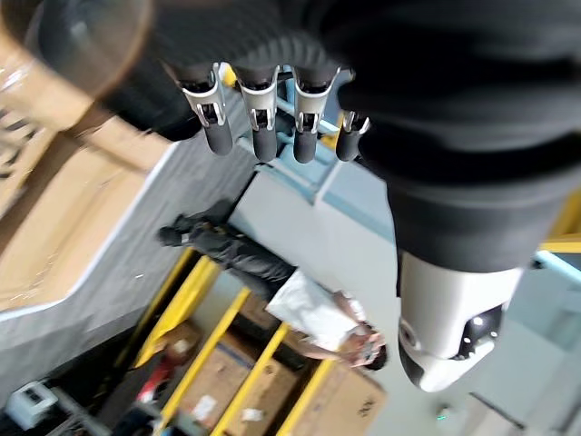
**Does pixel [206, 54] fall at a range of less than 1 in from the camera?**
no

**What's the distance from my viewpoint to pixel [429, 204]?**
2.7 in

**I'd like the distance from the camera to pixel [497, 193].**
3.1 in

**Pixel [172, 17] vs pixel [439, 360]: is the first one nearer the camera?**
yes

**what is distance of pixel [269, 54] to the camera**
2.8 in

